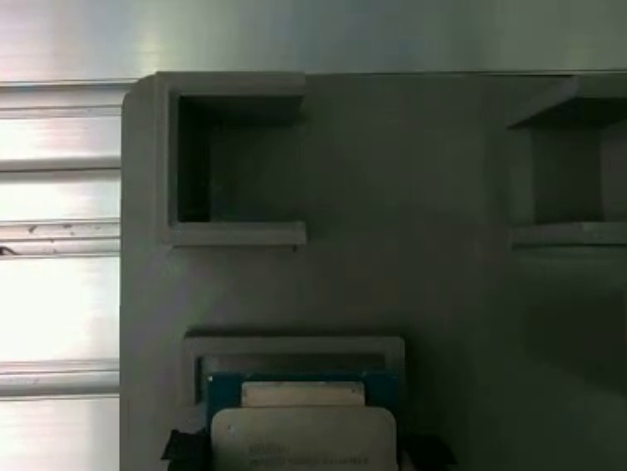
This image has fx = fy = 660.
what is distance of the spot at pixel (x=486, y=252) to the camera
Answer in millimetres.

187

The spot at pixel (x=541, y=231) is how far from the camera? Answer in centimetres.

17.1

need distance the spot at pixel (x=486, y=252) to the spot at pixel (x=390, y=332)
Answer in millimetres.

35

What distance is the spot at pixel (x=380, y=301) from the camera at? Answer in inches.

7.2

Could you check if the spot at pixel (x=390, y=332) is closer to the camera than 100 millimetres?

no

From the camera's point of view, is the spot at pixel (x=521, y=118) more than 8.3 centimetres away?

yes

